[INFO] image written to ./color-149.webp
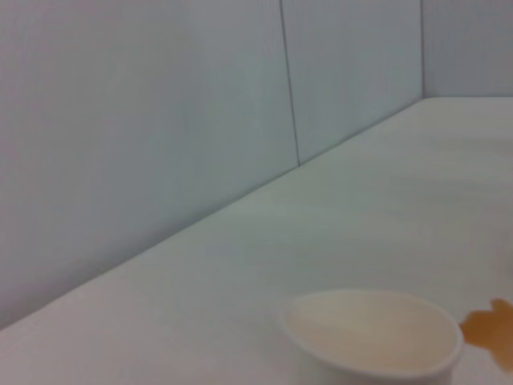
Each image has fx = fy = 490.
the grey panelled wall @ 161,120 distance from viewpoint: 47.1 centimetres
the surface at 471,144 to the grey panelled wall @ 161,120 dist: 39.9 centimetres
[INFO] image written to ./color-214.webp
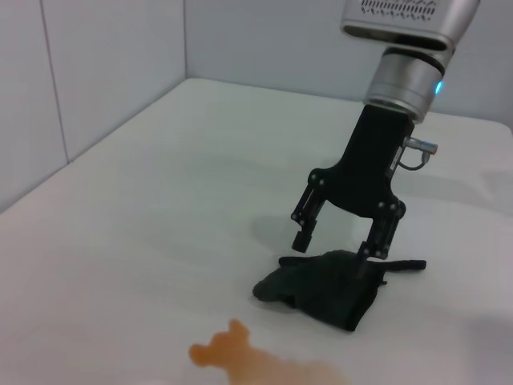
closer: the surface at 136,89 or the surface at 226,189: the surface at 226,189
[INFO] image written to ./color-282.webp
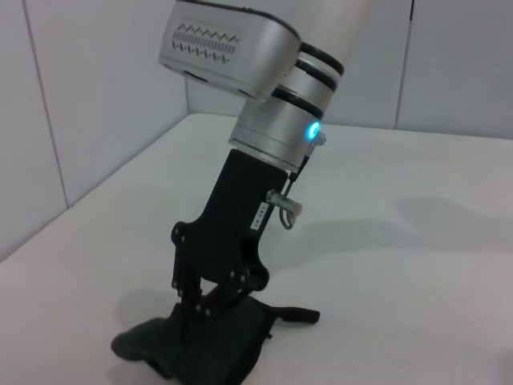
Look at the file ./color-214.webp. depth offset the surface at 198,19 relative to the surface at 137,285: 41.8 centimetres
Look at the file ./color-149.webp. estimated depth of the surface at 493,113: 75.0 centimetres
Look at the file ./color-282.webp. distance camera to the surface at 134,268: 52.4 centimetres
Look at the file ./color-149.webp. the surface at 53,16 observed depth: 38.1 centimetres
